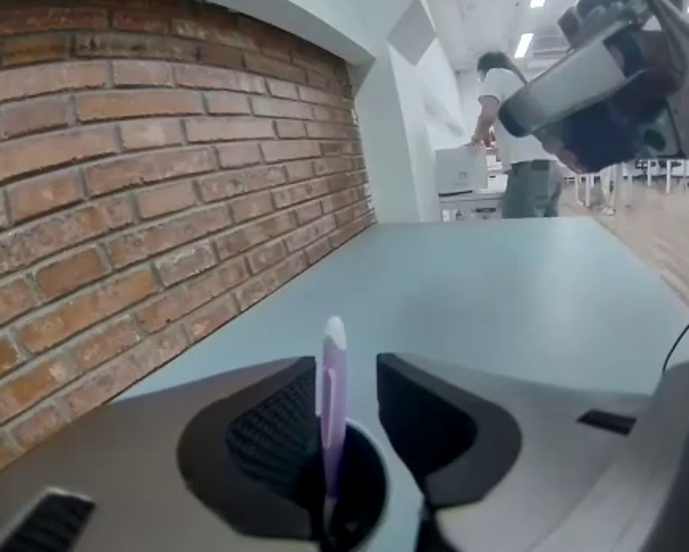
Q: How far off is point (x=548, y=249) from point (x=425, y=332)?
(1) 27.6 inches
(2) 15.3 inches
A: 2
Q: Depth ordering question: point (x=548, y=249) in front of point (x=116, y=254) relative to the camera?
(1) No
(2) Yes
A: 1
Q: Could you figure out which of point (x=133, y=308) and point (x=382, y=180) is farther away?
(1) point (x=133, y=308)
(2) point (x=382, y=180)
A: 2
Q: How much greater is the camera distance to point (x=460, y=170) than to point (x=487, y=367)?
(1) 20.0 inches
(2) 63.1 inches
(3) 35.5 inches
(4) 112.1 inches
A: 3
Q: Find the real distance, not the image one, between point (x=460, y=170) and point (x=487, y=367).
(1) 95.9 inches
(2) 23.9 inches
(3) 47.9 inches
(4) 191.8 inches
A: 3
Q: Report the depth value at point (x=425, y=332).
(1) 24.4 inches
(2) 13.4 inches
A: 2
